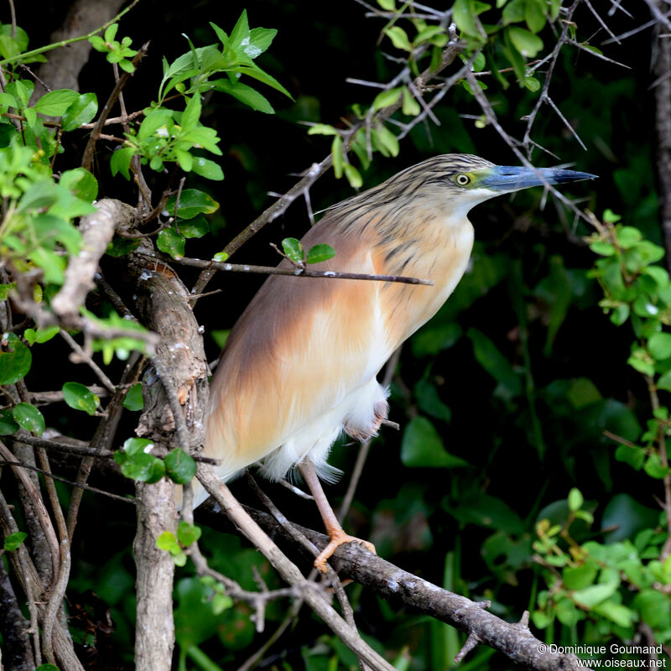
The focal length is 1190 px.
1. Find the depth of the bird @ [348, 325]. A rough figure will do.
76cm
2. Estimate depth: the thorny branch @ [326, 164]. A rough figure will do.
60cm
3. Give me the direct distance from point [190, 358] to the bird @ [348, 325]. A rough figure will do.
18cm
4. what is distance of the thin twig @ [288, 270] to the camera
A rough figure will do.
56cm
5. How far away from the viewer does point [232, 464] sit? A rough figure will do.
76cm
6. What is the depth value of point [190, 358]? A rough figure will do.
60cm
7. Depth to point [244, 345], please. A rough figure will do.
76cm
